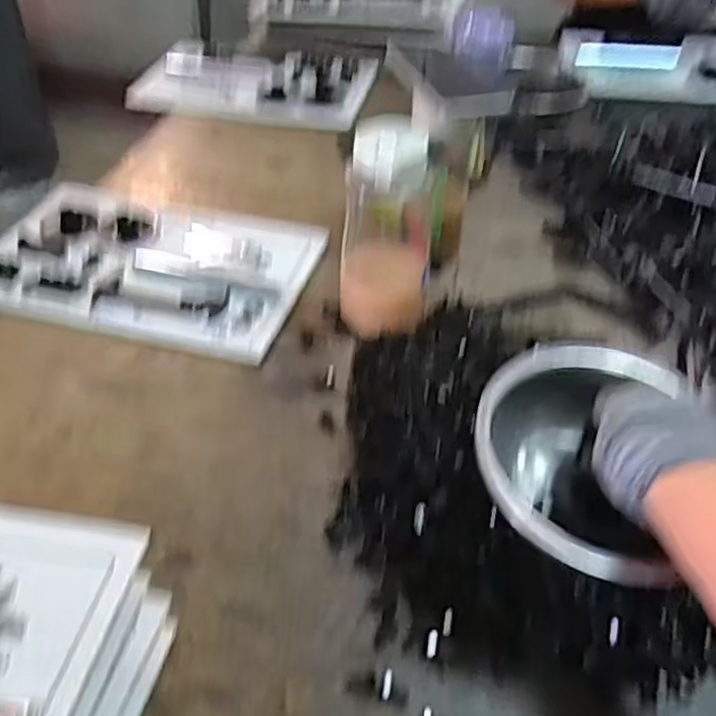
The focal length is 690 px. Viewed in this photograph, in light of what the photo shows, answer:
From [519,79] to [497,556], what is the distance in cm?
80.5

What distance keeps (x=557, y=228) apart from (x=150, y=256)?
496mm

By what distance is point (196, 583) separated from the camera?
0.521 metres

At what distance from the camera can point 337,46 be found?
127.6cm

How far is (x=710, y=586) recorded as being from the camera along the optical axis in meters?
0.346

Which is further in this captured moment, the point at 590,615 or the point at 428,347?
the point at 428,347

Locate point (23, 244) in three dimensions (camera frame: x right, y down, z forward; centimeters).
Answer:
(-39.9, -13.5, 82.4)

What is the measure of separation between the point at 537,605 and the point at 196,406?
0.351 metres

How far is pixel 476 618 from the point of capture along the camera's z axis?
490 mm

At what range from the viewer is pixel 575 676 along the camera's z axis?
463mm

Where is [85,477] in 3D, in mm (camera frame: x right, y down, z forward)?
(-234, 103, 593)

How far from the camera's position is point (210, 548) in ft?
1.785

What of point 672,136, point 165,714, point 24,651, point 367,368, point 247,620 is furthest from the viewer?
point 672,136

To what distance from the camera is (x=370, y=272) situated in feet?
2.342

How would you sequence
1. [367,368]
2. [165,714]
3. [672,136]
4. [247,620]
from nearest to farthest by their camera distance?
[165,714], [247,620], [367,368], [672,136]

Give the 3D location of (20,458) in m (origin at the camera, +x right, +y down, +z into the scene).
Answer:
(-0.295, 0.088, 0.605)

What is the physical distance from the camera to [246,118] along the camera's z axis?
109.7 centimetres

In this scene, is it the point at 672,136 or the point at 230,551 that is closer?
the point at 230,551

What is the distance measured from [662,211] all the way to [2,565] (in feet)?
2.606

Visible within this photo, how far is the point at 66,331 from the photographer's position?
0.714 m

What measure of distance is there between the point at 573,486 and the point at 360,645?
19.2 cm

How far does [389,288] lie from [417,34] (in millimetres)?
762

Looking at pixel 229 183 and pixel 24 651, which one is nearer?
pixel 24 651
